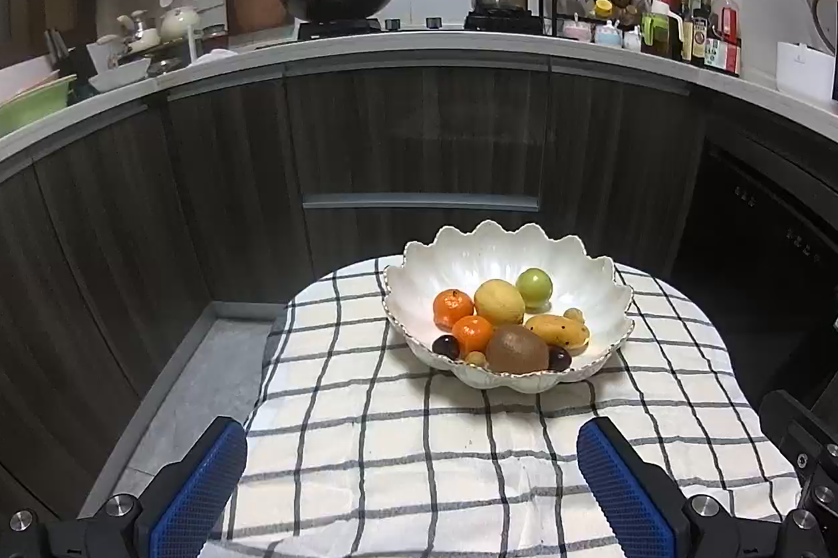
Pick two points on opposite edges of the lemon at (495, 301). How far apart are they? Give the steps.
Actual size ≈ 5.7 cm
Endpoints: (474, 303), (524, 300)
Size in the image = √((524 - 474)² + (303 - 300)²) = 50 px
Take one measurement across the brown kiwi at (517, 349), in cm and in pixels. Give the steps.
Actual size ≈ 6.3 cm
Endpoints: (486, 349), (549, 349)
Size in the image = 549 - 486 = 63 px
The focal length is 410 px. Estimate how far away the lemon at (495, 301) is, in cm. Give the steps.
Depth = focal length × actual size / size in the image = 410 × 5.7 / 50 = 46.7 cm
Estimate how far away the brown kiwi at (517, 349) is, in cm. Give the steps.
Depth = focal length × actual size / size in the image = 410 × 6.3 / 63 = 41.0 cm
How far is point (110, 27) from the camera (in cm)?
92.2
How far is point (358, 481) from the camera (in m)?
0.330
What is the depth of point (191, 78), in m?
0.798
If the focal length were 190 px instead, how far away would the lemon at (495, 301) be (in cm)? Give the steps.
Depth = focal length × actual size / size in the image = 190 × 5.7 / 50 = 21.7 cm
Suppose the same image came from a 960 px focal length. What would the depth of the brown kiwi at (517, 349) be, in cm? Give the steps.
Depth = focal length × actual size / size in the image = 960 × 6.3 / 63 = 96.0 cm
